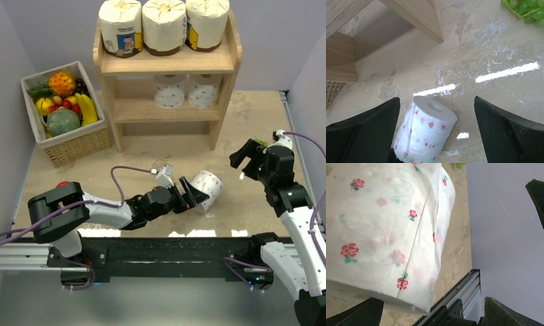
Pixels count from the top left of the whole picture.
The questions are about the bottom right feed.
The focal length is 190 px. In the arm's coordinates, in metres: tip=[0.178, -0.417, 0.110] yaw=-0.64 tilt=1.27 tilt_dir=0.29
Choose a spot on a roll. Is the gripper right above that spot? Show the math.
Roll: at (378, 232)
Going straight down, the gripper lands at: (348, 296)
Gap right in the picture: about -0.049 m, after correcting for the viewing angle (in raw pixels, the point is right of the landing spot)
Gap up in the picture: about 0.047 m
Picture right, in the arm's axes = (cos(yaw), sin(yaw)) = (cos(-0.64), sin(-0.64)) = (0.802, -0.597)
Picture up, in the arm's axes = (-sin(yaw), cos(yaw)) = (0.597, 0.802)
Move = gap right * picture right + gap up * picture up = -0.049 * (0.802, -0.597) + 0.047 * (0.597, 0.802) = (-0.011, 0.067) m
Target = tip + move = (0.178, -0.417) + (-0.011, 0.067) = (0.167, -0.350) m
Length of the move = sqrt((-0.011)^2 + 0.067^2) = 0.068 m
Lined up (within 0.02 m)? 0.068 >= 0.02, so no
